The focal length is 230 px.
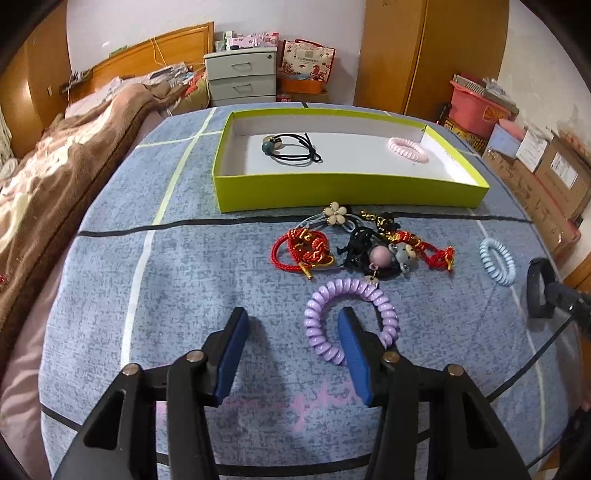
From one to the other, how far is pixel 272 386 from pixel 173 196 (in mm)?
171

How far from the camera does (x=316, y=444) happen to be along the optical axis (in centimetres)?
8.0

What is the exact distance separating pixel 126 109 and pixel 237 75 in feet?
2.408

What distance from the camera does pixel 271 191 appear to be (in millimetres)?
156

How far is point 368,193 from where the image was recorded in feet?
0.547

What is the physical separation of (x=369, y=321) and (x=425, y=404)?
6.3cm

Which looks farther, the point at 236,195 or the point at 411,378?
the point at 236,195

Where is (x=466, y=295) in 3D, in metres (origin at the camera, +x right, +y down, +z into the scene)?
(0.132, 0.031, 0.132)

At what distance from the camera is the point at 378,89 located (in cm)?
101.6

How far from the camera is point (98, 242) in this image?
14.3 cm

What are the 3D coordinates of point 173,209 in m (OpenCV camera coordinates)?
(-0.099, -0.037, 0.169)

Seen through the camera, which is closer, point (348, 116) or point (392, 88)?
point (348, 116)

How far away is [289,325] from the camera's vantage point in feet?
0.398

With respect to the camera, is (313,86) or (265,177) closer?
(265,177)

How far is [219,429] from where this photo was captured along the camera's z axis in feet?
0.270

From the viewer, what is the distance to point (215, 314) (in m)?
0.122

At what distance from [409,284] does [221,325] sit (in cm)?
12.1

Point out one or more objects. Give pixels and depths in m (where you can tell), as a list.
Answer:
- black elastic tie [292, 150]
- green tray [347, 190]: 0.163 m
- purple spiral hair tie [314, 322]
- pink spiral hair tie [408, 150]
